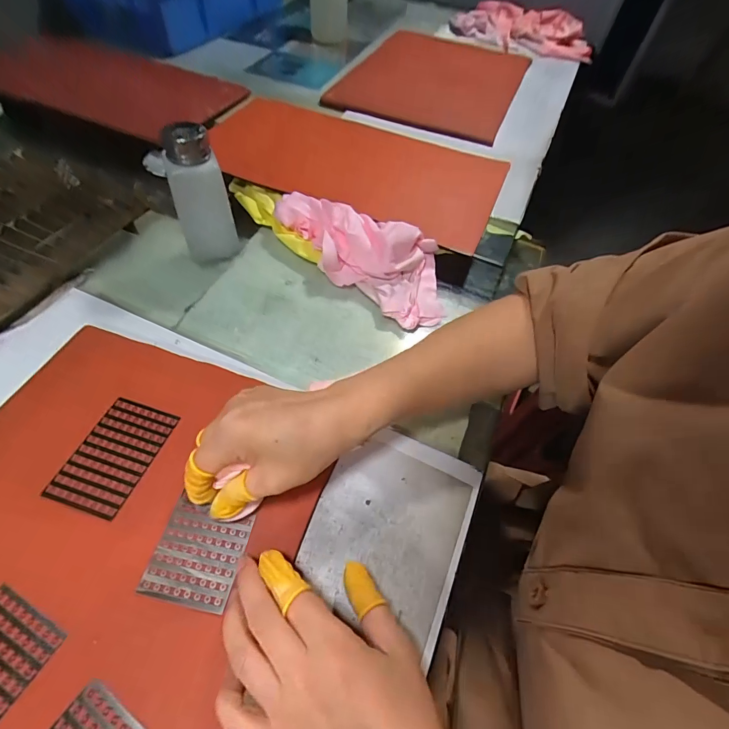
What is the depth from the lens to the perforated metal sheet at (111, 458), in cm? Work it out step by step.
Opposite edges: (149, 406), (75, 508)
Actual span across the view ≈ 9.5 cm
Span in pixels = √((149 - 75)² + (508 - 406)²) = 126 px
Focal length ≈ 400 px
Distance from the camera = focal length · actual span / span in pixels = 400 · 9.5 / 126 = 30.2 cm
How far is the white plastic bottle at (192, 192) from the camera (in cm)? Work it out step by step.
Opposite edges: (167, 124), (216, 261)
Actual span across the view ≈ 14.7 cm
Span in pixels = √((216 - 167)² + (261 - 124)²) = 145 px
Distance from the camera = focal length · actual span / span in pixels = 400 · 14.7 / 145 = 40.6 cm
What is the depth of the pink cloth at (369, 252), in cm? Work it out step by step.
Opposite edges: (275, 204), (443, 314)
Actual span across the view ≈ 22.3 cm
Span in pixels = √((443 - 275)² + (314 - 204)²) = 201 px
Distance from the camera = focal length · actual span / span in pixels = 400 · 22.3 / 201 = 44.4 cm
